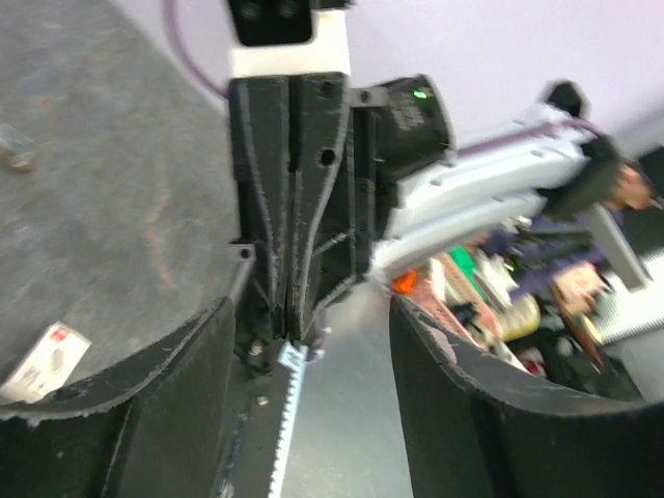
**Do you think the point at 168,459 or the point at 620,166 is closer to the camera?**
the point at 168,459

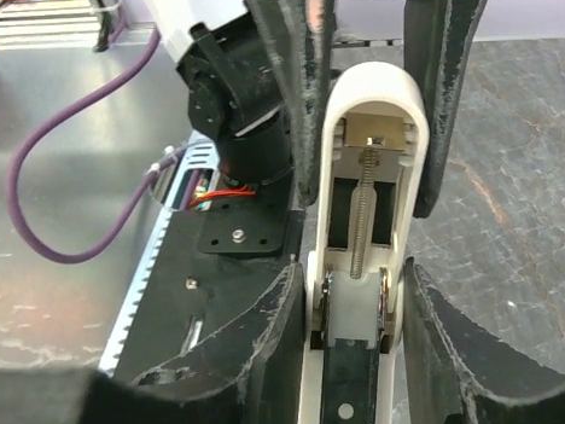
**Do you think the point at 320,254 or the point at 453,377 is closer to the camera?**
the point at 453,377

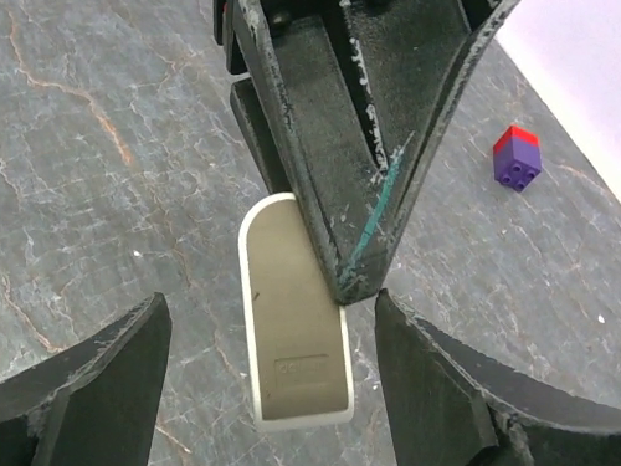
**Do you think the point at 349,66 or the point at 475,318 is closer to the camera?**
the point at 349,66

